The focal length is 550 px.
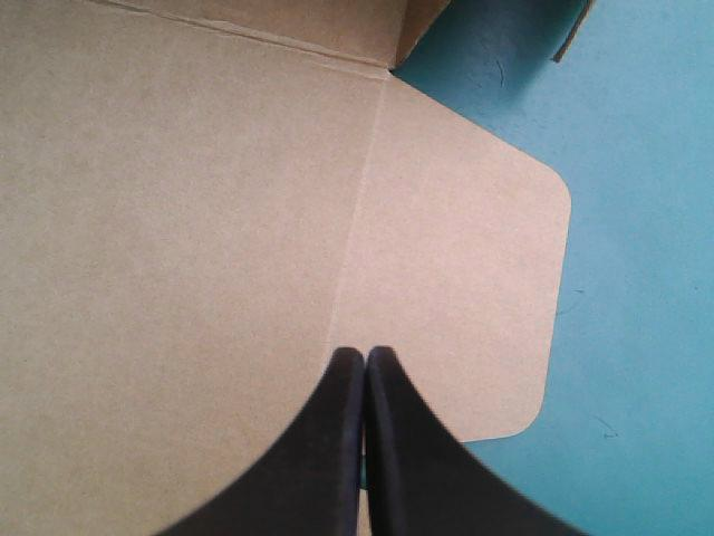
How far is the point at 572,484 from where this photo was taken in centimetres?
23.7

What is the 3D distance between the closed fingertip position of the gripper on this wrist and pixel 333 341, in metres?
0.118

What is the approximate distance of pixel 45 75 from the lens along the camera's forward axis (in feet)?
0.816

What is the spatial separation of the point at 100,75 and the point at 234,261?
0.105 metres

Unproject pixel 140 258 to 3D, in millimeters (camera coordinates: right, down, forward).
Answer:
(-93, 7, 239)

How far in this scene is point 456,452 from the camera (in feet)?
0.259

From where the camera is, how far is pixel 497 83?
10.51 inches

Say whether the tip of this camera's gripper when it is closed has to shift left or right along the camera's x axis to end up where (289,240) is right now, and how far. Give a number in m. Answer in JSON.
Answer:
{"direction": "left", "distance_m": 0.031}

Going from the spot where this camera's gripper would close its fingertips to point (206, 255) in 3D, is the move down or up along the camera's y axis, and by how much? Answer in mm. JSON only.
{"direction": "up", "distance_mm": 26}

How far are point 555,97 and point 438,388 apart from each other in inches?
5.86

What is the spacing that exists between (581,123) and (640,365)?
115 mm

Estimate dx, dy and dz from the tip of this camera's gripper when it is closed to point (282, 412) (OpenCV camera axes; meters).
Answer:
(-0.032, 0.039, 0.109)

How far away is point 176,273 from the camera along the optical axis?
0.239 meters

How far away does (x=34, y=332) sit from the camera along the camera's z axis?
230 mm

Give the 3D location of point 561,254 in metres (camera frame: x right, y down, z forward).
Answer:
(0.095, 0.006, 0.255)

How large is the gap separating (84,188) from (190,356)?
0.286ft

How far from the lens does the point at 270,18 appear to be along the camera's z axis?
0.262 m

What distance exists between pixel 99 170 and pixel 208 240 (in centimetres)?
5.7

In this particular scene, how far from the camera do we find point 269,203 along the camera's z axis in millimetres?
248

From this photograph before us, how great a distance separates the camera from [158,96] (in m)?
0.251

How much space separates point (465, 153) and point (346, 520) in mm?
218

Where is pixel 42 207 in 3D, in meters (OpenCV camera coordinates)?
(-0.135, -0.015, 0.239)

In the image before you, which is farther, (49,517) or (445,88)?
(445,88)
